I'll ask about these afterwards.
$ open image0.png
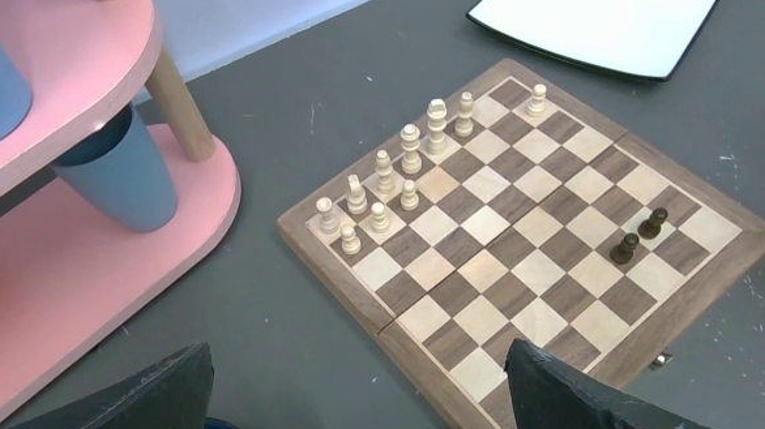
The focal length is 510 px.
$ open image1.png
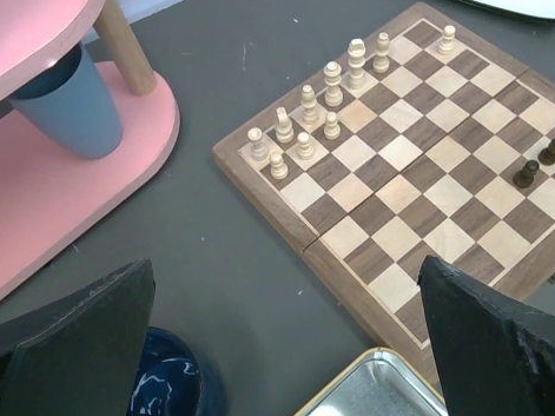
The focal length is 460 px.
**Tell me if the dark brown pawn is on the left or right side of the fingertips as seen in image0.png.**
right

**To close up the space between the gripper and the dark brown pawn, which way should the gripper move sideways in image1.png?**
right

